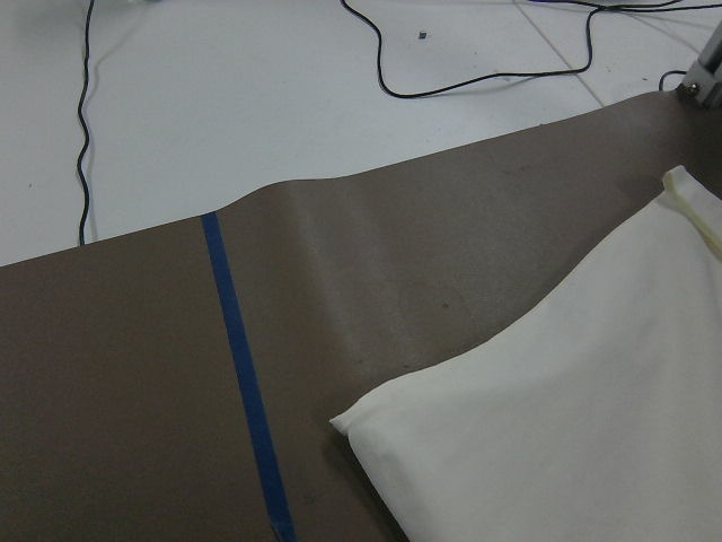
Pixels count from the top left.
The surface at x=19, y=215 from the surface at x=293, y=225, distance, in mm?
306 mm

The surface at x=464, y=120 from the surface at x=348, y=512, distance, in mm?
413 mm

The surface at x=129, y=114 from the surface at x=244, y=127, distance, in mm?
126 mm

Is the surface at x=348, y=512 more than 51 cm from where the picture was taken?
no

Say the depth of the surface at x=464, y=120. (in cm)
54.2 cm

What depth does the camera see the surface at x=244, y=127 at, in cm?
54.0 cm

